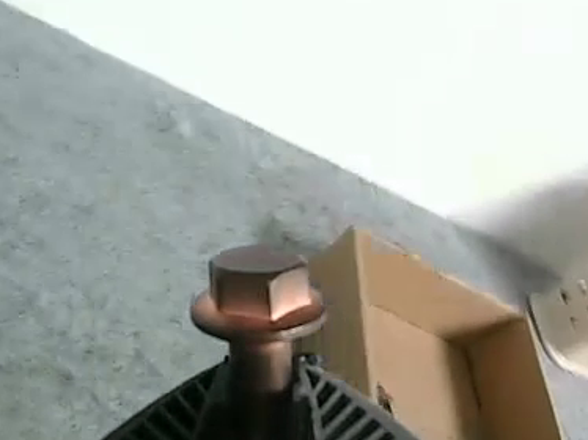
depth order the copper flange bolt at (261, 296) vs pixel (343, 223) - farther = pixel (343, 223)
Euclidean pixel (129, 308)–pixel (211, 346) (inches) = 1.9
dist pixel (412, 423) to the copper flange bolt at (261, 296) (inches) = 13.1
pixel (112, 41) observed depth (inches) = 17.2
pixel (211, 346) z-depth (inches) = 14.0
